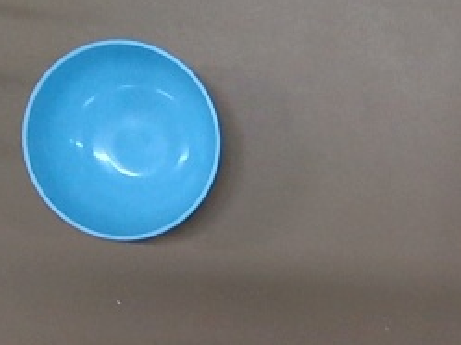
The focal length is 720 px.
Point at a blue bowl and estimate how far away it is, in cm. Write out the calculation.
Pixel: (121, 119)
Endpoints: (121, 41), (121, 240)
Span in the image = 240 - 41 = 199 px
Physical span ~ 13.5 cm
Distance = focal length * physical span / span in the image = 720 * 13.5 / 199 = 48.8 cm
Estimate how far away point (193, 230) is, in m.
0.544
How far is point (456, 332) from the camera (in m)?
0.553
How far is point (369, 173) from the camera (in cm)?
53.8
